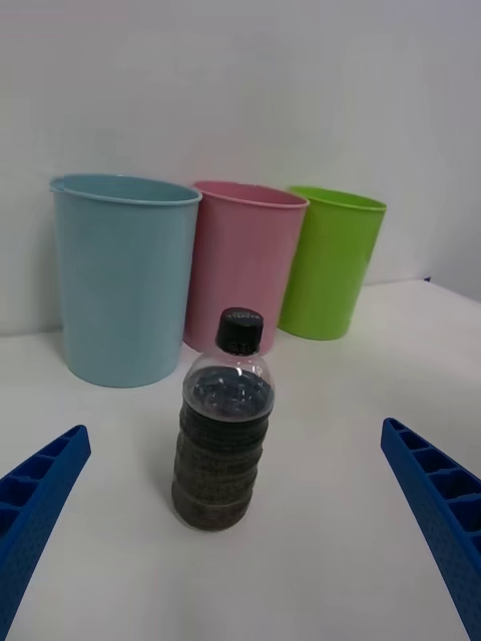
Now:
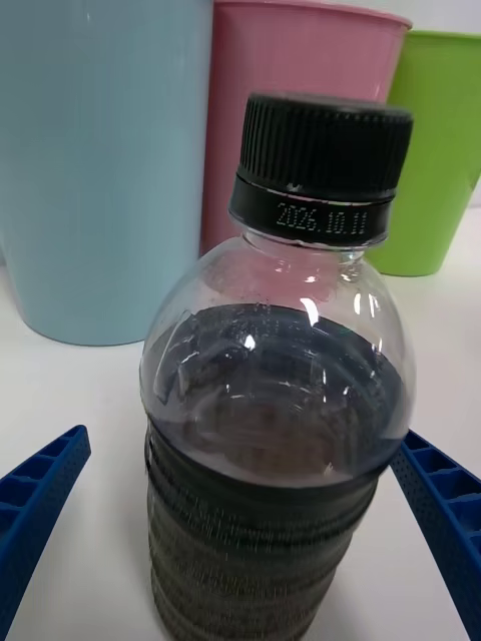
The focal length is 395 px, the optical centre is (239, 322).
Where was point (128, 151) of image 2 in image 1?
[153, 279]
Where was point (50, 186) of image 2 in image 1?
[109, 296]
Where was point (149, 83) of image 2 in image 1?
[167, 247]
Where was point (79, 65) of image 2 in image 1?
[134, 242]
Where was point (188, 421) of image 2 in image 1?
[202, 403]
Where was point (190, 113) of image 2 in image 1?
[186, 257]
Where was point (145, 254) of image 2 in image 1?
[157, 332]
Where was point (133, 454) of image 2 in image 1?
[153, 445]
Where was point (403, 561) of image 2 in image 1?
[293, 491]
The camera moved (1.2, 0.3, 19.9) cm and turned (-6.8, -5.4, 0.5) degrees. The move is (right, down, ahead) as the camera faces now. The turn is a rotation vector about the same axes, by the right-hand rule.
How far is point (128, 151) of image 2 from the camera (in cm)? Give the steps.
Match in image 1: (153, 279)
Lens distortion: small
Corrected for the turn = (153, 279) rotated by (6.8, 5.4, -0.5) degrees = (189, 232)
Parallax in y = 232 - 151 = 81 px
Pixels from centre = 232 - 322 = -90 px
Depth = (focal length × move down - pixels from centre × move ahead) / parallax = (395 × 0.3 - (-90) × 19.9) / 81 = (118.5 - (-1791)) / 81 = 1909.5 / 81 = 23.6 cm
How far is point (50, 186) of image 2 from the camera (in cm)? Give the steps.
Match in image 1: (109, 296)
Lens distortion: small
Corrected for the turn = (109, 296) rotated by (6.8, 5.4, -0.5) degrees = (147, 251)
Parallax in x = 147 - 50 = 97 px
Pixels from centre = 147 - 239 = -92 px
Depth = (focal length × move right - pixels from centre × move ahead) / parallax = (395 × 1.2 - (-92) × 19.9) / 97 = (474 - (-1830.8)) / 97 = 2304.8 / 97 = 23.8 cm
